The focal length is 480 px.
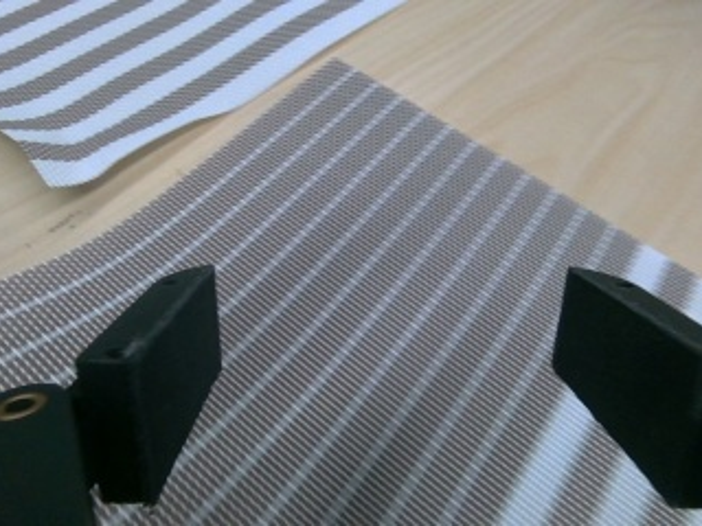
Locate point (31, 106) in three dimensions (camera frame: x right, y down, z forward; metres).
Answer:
(-0.134, -0.066, 0.197)

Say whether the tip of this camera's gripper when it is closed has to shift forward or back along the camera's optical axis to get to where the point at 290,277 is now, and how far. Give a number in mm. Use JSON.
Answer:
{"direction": "forward", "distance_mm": 55}

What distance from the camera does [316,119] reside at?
0.673ft

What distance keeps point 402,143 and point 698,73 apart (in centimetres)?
16.5

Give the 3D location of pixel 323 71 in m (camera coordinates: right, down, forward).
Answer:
(-0.013, -0.089, 0.220)

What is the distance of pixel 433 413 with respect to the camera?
0.150 m

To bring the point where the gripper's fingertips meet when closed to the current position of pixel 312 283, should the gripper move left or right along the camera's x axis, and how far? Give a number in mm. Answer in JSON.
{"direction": "left", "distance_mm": 22}

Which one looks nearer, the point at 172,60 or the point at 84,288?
the point at 84,288

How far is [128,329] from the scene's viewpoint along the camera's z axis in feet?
0.232

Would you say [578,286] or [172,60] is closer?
[578,286]

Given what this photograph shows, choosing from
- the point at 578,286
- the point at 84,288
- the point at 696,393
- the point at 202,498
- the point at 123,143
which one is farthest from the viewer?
the point at 123,143

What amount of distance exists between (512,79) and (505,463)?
0.564 ft

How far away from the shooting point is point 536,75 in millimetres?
229

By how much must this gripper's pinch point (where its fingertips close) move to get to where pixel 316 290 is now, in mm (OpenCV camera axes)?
(-20, 2, 53)

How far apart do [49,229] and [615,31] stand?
11.18 inches

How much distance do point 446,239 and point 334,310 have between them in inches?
2.03

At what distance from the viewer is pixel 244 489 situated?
5.34 inches

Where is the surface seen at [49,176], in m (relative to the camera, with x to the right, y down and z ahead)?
(-0.115, -0.033, 0.179)

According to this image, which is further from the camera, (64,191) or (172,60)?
(172,60)

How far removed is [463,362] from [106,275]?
0.126m

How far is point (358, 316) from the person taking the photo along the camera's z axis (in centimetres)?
16.4

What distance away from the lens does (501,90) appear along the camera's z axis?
0.728 feet

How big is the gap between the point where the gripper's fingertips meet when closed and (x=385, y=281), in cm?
5.7

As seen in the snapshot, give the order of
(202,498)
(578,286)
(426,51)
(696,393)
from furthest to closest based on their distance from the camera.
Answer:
(426,51), (202,498), (578,286), (696,393)

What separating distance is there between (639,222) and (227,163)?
0.551 ft

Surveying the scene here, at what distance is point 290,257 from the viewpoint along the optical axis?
0.565ft

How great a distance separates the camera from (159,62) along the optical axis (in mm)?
215
